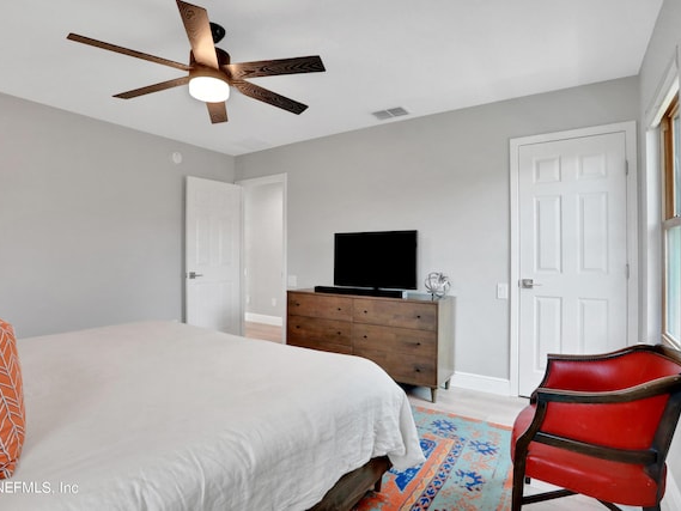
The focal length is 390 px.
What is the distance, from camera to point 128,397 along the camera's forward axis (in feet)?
4.64

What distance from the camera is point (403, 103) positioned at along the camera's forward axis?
137 inches

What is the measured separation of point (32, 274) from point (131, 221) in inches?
40.3

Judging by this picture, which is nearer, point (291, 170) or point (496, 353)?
point (496, 353)

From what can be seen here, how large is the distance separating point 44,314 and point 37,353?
1.82 meters

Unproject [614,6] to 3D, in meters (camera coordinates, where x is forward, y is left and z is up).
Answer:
(2.17, -1.51, 1.37)

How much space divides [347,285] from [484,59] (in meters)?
2.40

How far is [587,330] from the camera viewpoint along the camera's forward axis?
3.08 metres

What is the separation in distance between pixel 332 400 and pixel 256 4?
6.73 ft

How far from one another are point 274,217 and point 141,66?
4.14 meters

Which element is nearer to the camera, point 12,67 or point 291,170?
point 12,67

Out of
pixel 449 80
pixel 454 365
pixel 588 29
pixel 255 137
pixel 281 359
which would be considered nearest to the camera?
pixel 281 359

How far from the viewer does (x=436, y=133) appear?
12.3 ft

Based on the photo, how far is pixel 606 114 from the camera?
3.05m

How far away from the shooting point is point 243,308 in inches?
202

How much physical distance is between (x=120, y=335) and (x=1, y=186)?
6.54ft

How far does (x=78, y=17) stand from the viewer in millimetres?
2159

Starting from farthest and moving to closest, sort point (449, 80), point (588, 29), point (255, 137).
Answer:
point (255, 137)
point (449, 80)
point (588, 29)

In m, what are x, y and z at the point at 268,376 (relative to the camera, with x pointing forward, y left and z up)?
(1.67, 0.31, -0.53)

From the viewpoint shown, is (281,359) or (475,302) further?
(475,302)

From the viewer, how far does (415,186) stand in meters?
3.86

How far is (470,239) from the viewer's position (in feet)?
11.7

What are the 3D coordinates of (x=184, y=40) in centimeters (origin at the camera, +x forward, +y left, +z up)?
(241, 99, 136)
